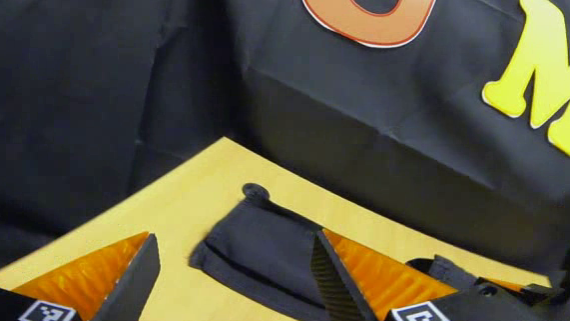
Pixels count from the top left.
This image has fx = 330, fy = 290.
[INFO] 3D dist the surface at (432, 239) to the surface at (156, 191) (centimetres): 60.0
[INFO] depth reading for the surface at (156, 191) (centimetres): 45.0
[INFO] the surface at (460, 143) to the surface at (404, 123) straight line (centimetres): 13.3
[INFO] the surface at (473, 245) ↔ the surface at (135, 201) distance (centimetres): 74.1
[INFO] camera-to-surface at (460, 143) distance (centimetres): 58.7
[INFO] camera-to-surface at (121, 315) distance (centimetres): 9.1
[INFO] the surface at (404, 123) depth (centimetres): 60.5
[INFO] depth order the surface at (135, 201) vs the surface at (432, 239) - farther: surface at (432, 239)
